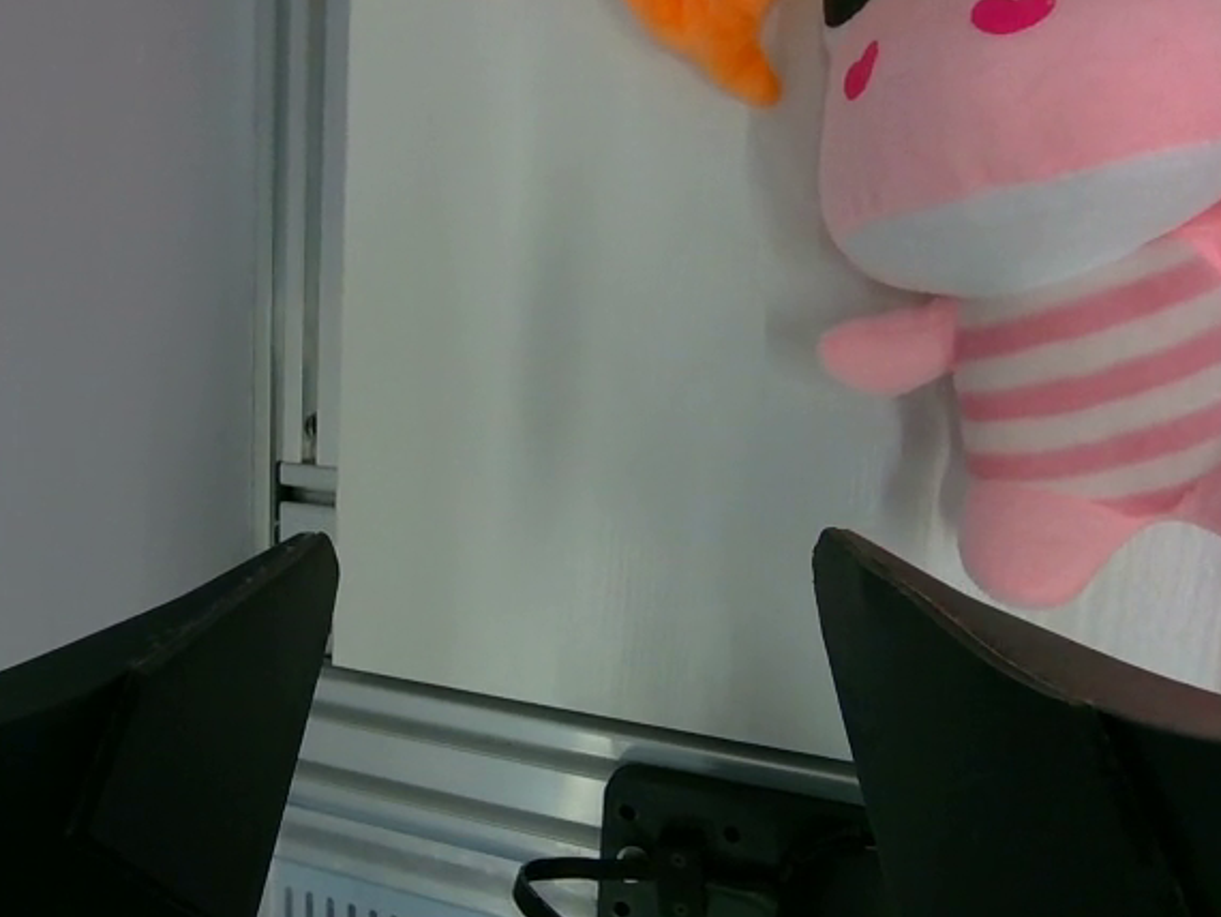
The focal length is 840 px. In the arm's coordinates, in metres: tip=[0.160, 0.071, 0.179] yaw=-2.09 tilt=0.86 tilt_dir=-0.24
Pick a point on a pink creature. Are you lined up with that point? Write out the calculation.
Pink creature: pixel (1033, 131)
Spot straight below the gripper: (712, 471)
Offset right in the image ≈ 0.086 m
Offset up in the image ≈ 0.089 m
Image right, in the arm's axes = (cos(yaw), sin(yaw)) = (cos(-2.09), sin(-2.09)) = (-0.496, -0.868)
Image up, in the arm's axes = (-sin(yaw), cos(yaw)) = (0.868, -0.496)
Move = offset right × image right + offset up × image up = 0.086 × (-0.496, -0.868) + 0.089 × (0.868, -0.496) = (0.035, -0.119) m
Goal = tip + move = (0.160, 0.071) + (0.035, -0.119) = (0.195, -0.048) m
Distance to move = √(0.035² + (-0.119)²) = 0.124 m
Lined up (within 0.02 m)? 0.124 ≥ 0.02, so no
